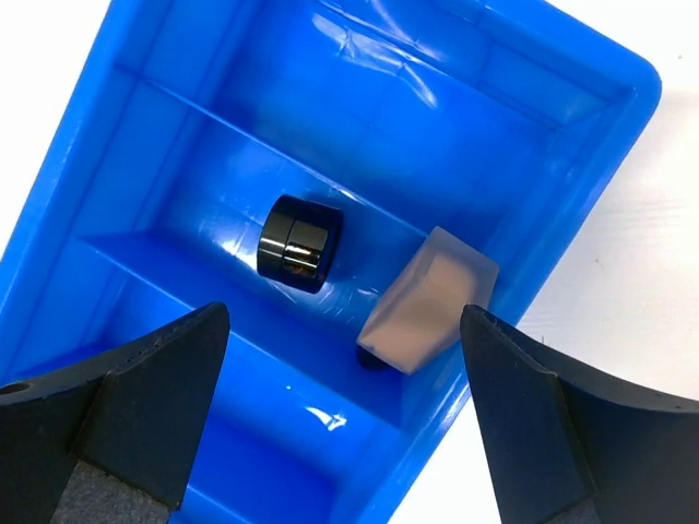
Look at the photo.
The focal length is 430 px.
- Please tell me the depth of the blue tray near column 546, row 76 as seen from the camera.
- That's 17.3 centimetres.
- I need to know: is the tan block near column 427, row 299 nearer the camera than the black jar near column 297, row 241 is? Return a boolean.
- True
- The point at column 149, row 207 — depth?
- Maybe 24.2 centimetres.
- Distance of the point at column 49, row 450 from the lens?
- Roughly 6.6 centimetres.
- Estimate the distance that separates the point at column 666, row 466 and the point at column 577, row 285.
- ~20.1 centimetres
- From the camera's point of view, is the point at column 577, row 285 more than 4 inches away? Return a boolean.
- True
